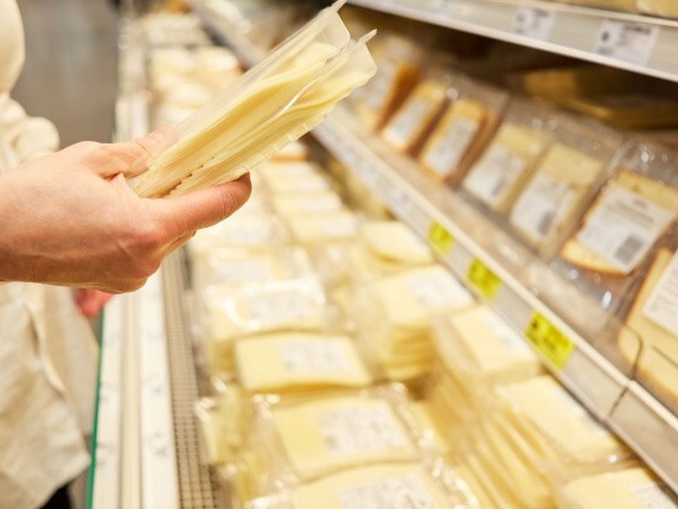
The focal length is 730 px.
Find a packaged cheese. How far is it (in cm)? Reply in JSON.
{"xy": [299, 363], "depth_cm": 76.6}
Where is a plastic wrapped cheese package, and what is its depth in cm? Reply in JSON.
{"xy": [264, 109], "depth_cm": 47.4}
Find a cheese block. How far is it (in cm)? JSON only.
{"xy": [340, 434], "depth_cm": 68.4}
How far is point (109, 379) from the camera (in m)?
0.774
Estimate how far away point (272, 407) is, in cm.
72.2
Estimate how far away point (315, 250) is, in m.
1.058
